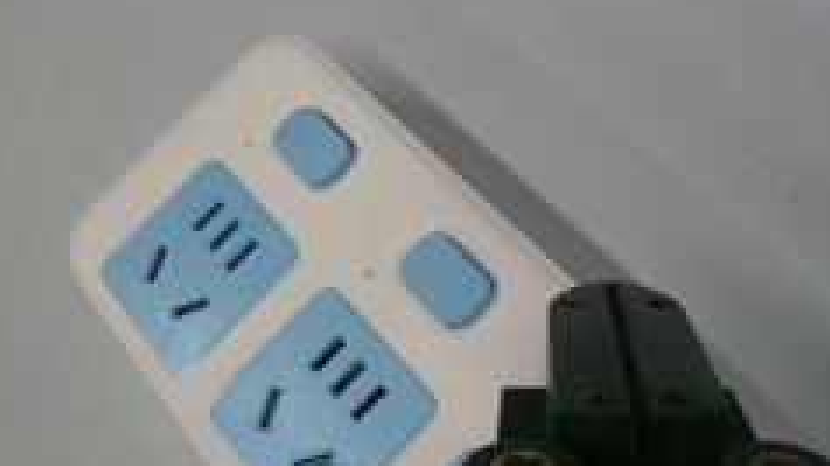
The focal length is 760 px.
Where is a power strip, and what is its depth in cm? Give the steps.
Position in the image: (316, 289)
Endpoints: (194, 437), (454, 177)
Size in pixels = √((454 - 194)² + (437 - 177)²) = 368 px
Physical size ≈ 6.8 cm
Distance from the camera = focal length × physical size / size in pixels = 760 × 6.8 / 368 = 14.0 cm
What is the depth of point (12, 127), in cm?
21.5
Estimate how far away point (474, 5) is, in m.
0.19
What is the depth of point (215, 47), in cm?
20.5
